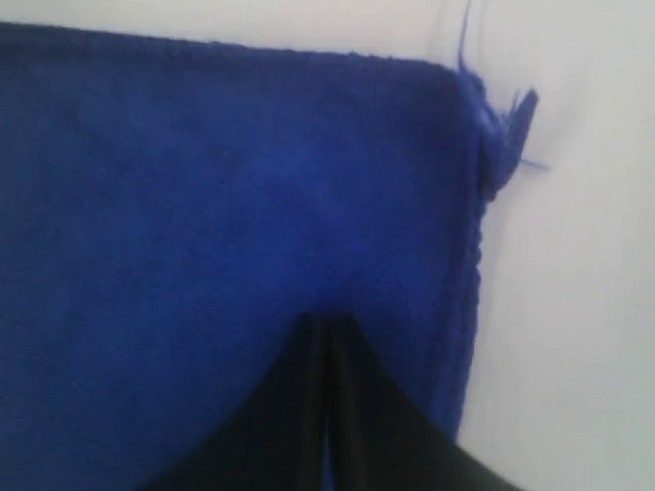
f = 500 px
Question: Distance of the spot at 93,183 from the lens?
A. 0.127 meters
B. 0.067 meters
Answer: A. 0.127 meters

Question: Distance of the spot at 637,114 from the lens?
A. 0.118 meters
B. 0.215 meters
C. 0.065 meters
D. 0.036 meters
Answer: A. 0.118 meters

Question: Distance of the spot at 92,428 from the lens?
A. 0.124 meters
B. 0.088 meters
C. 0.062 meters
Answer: A. 0.124 meters

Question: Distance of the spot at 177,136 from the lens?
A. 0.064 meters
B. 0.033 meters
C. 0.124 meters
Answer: C. 0.124 meters

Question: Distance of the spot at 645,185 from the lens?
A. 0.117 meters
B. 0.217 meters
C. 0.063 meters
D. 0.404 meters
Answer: A. 0.117 meters

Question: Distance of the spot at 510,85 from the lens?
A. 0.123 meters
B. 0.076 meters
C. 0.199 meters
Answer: A. 0.123 meters

